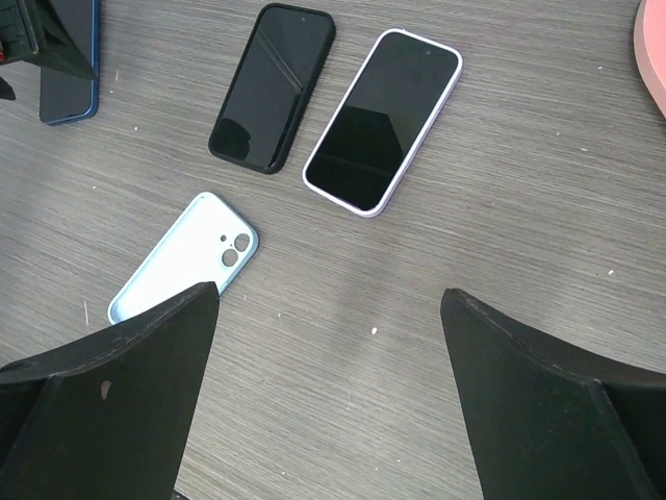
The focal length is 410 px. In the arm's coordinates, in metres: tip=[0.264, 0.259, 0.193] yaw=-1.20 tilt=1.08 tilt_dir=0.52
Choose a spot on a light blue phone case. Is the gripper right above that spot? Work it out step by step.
Light blue phone case: at (185, 259)
Spot straight below the gripper: (393, 312)
Offset right in the image ≈ -0.185 m
Offset up in the image ≈ 0.047 m
Image right, in the arm's axes = (cos(yaw), sin(yaw)) = (cos(-1.20), sin(-1.20)) = (0.362, -0.932)
Image up, in the arm's axes = (-sin(yaw), cos(yaw)) = (0.932, 0.362)
Move = offset right × image right + offset up × image up = -0.185 × (0.362, -0.932) + 0.047 × (0.932, 0.362) = (-0.023, 0.189) m
Target = tip + move = (0.264, 0.259) + (-0.023, 0.189) = (0.241, 0.448) m
Length of the move = √((-0.023)² + 0.189²) = 0.190 m
Lined up (within 0.02 m)? 0.190 ≥ 0.02, so no
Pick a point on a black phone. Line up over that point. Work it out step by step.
Black phone: at (289, 42)
Spot straight below the gripper: (393, 312)
Offset right in the image ≈ -0.082 m
Offset up in the image ≈ 0.236 m
Image right, in the arm's axes = (cos(yaw), sin(yaw)) = (cos(-1.20), sin(-1.20)) = (0.362, -0.932)
Image up, in the arm's axes = (-sin(yaw), cos(yaw)) = (0.932, 0.362)
Move = offset right × image right + offset up × image up = -0.082 × (0.362, -0.932) + 0.236 × (0.932, 0.362) = (0.190, 0.162) m
Target = tip + move = (0.264, 0.259) + (0.190, 0.162) = (0.454, 0.421) m
Length of the move = √(0.190² + 0.162²) = 0.250 m
Lined up to begin with (within 0.02 m)? 0.250 ≥ 0.02, so no
